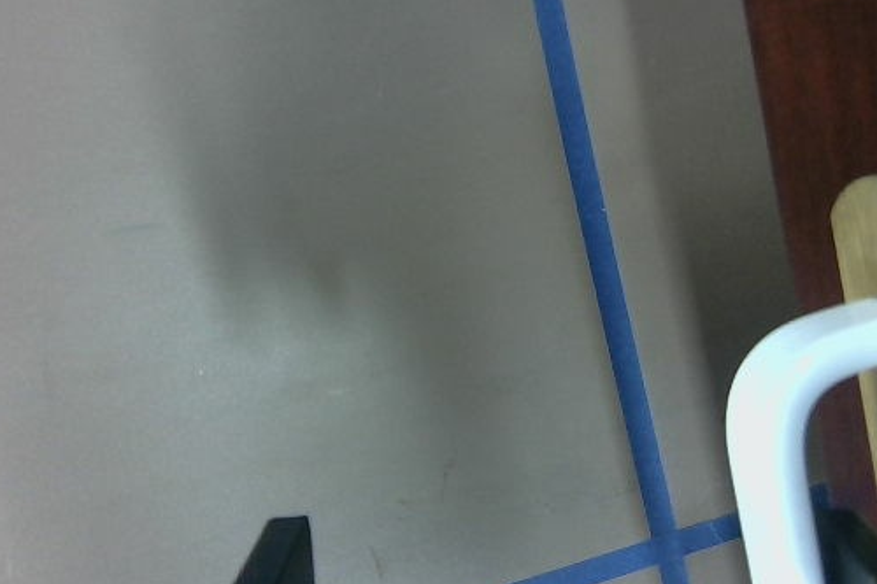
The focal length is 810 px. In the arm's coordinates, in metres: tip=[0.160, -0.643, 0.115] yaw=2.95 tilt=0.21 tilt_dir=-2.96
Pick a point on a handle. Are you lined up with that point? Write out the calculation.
Handle: at (814, 351)
Going straight down, the gripper lands at: (462, 397)
Offset right in the picture ≈ 0.040 m
Offset up in the picture ≈ 0.038 m
Picture right, in the arm's axes = (cos(yaw), sin(yaw)) = (cos(2.95), sin(2.95)) = (-0.982, 0.190)
Picture up, in the arm's axes = (-sin(yaw), cos(yaw)) = (-0.190, -0.982)
Move = offset right × picture right + offset up × picture up = 0.040 × (-0.982, 0.190) + 0.038 × (-0.190, -0.982) = (-0.046, -0.030) m
Target = tip + move = (0.160, -0.643) + (-0.046, -0.030) = (0.114, -0.673) m
Distance to move = √((-0.046)² + (-0.030)²) = 0.055 m
Lined up (within 0.02 m)? 0.055 ≥ 0.02, so no
